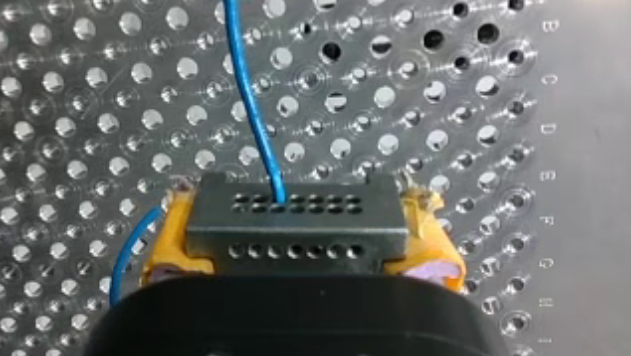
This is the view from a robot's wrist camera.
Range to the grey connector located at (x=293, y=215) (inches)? 4.7 inches
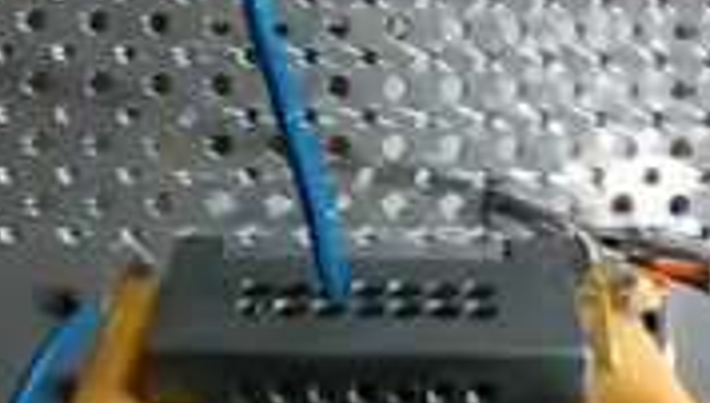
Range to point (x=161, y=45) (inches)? 16.2 inches
